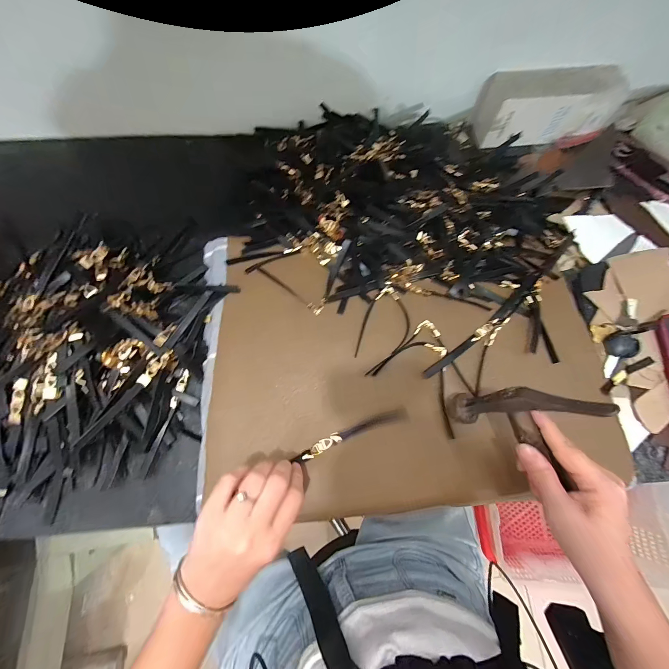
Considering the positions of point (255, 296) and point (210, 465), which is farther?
point (255, 296)

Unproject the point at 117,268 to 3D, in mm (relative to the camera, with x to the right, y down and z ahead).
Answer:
(-290, -89, 388)

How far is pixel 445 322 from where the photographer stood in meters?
0.39

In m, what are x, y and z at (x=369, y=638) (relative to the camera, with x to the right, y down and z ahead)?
(0.035, 0.304, 0.290)

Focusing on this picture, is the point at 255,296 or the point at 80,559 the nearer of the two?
the point at 255,296

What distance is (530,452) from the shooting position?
0.923 feet

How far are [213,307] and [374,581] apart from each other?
0.43 metres

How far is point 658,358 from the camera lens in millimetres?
386

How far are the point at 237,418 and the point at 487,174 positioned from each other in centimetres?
55.3

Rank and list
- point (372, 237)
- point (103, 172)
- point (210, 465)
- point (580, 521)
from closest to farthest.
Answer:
point (580, 521) → point (210, 465) → point (372, 237) → point (103, 172)

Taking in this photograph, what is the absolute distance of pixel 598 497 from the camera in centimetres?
24.3

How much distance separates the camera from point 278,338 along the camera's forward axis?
0.38 meters

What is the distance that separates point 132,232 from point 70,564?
881 mm

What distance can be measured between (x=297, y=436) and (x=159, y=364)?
195 millimetres

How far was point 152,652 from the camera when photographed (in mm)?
226

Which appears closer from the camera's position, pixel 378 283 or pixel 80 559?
pixel 378 283

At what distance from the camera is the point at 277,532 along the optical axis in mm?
241

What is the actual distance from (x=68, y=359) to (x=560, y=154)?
80.2 centimetres

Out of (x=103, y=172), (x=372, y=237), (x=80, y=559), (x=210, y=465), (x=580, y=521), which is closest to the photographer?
(x=580, y=521)

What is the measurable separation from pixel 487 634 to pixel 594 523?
218 mm

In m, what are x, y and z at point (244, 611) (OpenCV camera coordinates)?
(-0.132, 0.407, 0.427)

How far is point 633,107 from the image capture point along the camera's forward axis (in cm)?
52.2

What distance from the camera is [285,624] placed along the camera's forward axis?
396 millimetres
